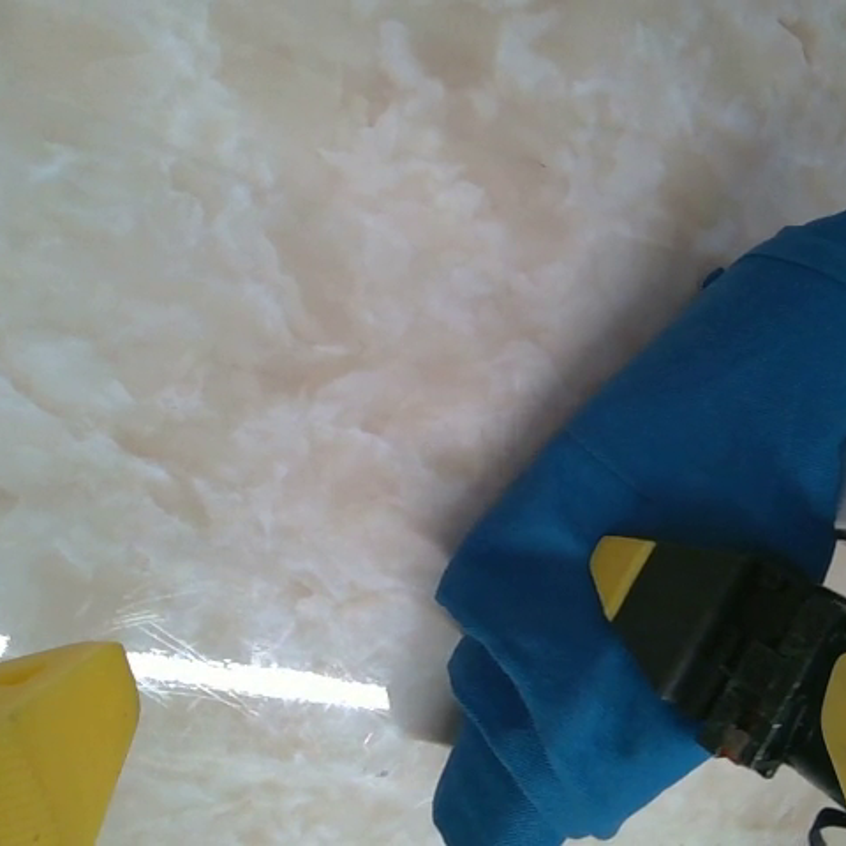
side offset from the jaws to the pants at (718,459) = 4 inches right
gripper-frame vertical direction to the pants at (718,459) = down
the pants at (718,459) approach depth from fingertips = 6 inches
